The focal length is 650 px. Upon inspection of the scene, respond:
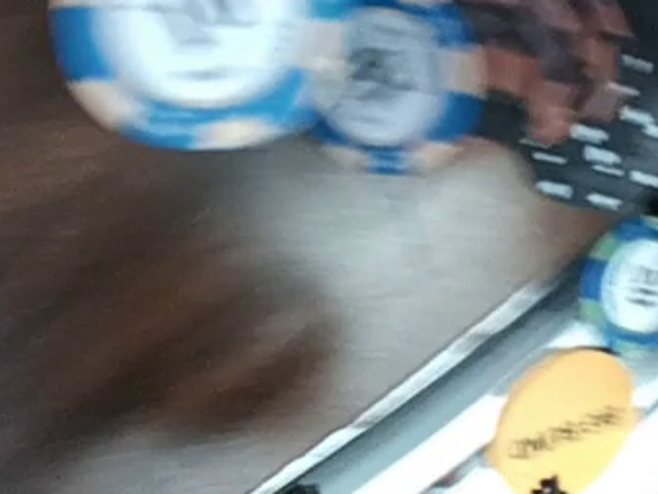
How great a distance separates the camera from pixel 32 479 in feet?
0.465

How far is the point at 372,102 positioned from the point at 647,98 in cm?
6.3

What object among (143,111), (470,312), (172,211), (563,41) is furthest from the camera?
(470,312)

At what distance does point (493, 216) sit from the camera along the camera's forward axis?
15.7 centimetres

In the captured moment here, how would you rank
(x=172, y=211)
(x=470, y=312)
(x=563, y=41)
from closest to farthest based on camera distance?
(x=563, y=41) → (x=172, y=211) → (x=470, y=312)

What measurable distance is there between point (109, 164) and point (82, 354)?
0.043 meters

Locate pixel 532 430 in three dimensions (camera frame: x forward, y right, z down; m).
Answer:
(0.164, 0.053, 0.050)

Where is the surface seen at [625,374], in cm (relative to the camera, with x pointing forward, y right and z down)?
(17.1, 8.3, 3.8)

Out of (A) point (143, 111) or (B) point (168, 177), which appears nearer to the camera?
(A) point (143, 111)

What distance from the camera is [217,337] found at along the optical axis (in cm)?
14.6

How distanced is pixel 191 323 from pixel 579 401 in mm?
104

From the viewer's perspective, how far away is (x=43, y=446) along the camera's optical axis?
14.1cm

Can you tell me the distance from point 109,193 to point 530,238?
101mm

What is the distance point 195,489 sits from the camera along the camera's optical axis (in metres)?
0.152

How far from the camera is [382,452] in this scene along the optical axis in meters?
0.161

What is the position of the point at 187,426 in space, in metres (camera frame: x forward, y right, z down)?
(0.148, -0.034, 0.042)

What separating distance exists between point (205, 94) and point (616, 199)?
107mm

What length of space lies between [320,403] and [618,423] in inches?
3.46

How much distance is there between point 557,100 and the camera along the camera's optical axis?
0.123 metres

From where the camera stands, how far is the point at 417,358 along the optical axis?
0.520 ft

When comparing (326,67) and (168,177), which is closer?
(326,67)

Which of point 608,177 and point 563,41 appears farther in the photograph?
point 608,177

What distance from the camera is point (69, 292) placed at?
0.450 ft
